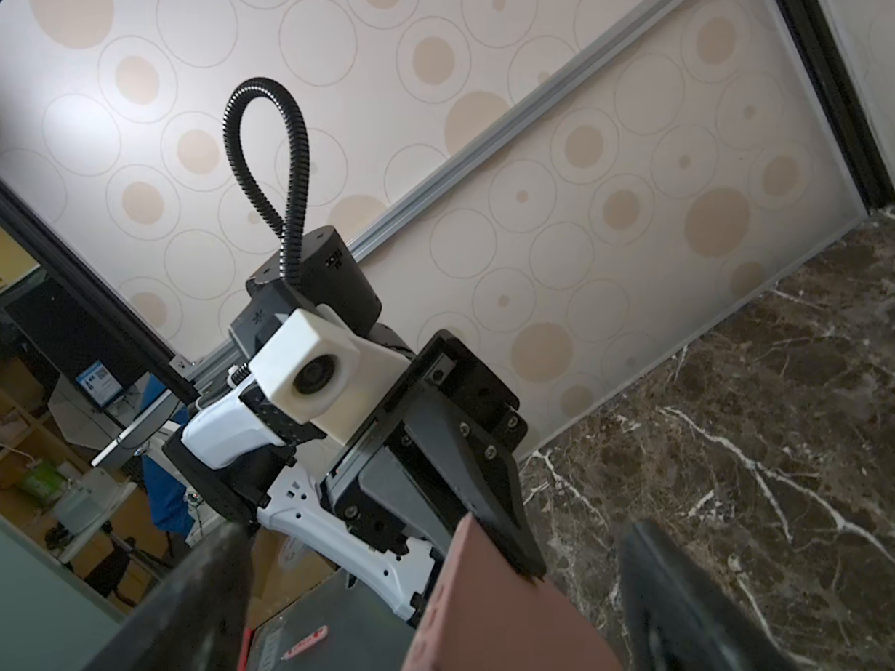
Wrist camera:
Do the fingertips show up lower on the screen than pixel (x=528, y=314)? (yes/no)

yes

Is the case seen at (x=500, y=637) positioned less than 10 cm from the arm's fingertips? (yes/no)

yes

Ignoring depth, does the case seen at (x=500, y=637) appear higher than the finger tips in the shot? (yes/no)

no

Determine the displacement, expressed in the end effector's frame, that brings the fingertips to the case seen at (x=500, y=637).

1.7 cm right, 4.4 cm down, 0.8 cm forward

